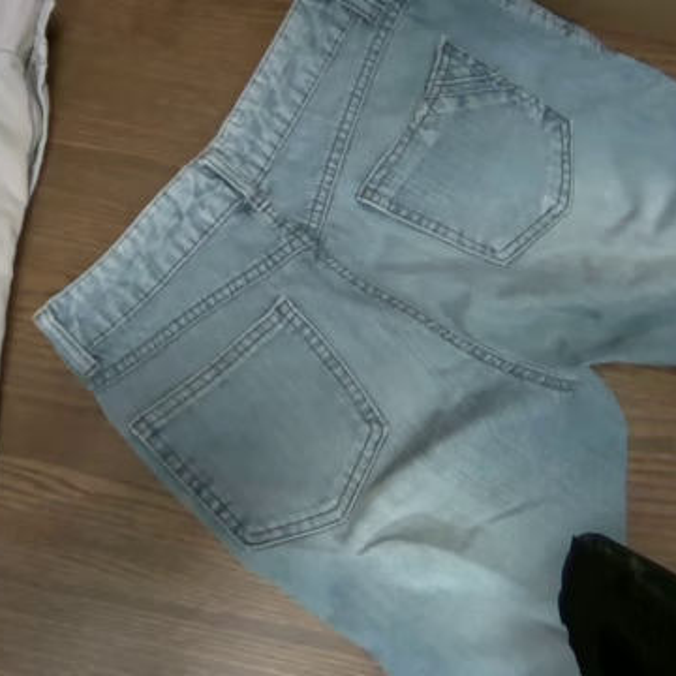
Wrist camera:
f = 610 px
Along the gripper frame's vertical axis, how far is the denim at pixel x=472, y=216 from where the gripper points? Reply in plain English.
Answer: You'd move 36 mm down.
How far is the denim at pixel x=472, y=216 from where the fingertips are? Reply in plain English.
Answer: Roughly 369 mm.
